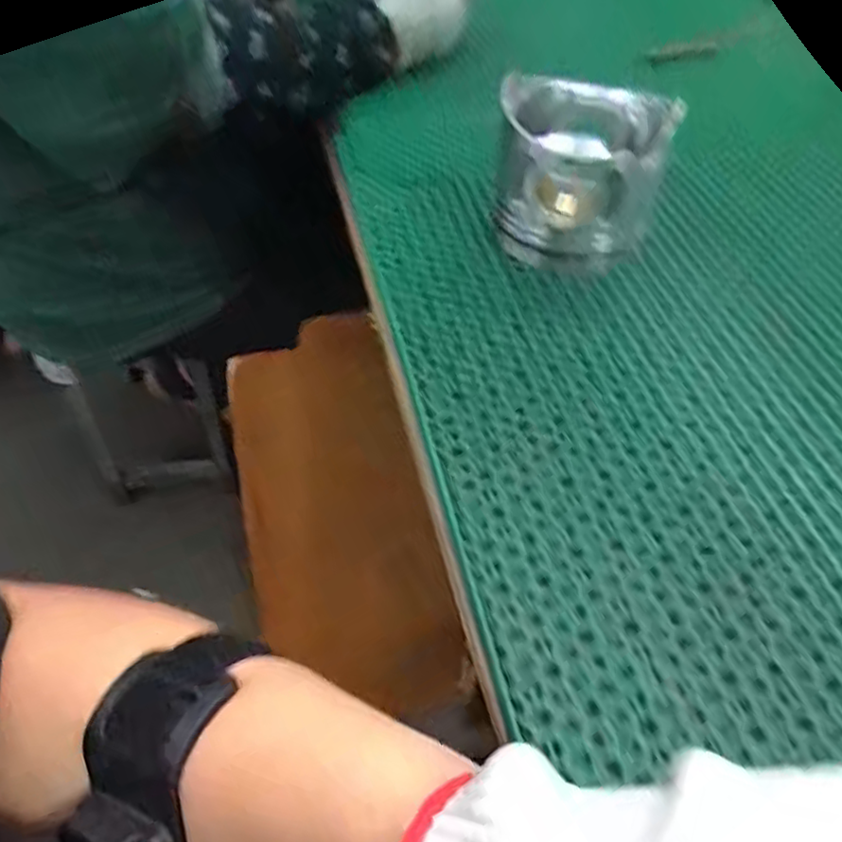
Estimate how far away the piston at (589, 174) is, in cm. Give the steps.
Edges: (584, 81), (584, 275)
Real size ≈ 13.5 cm
Size in the image = 275 − 81 = 194 px
Focal length ≈ 680 px
Depth = focal length × real size / size in the image = 680 × 13.5 / 194 = 47.3 cm
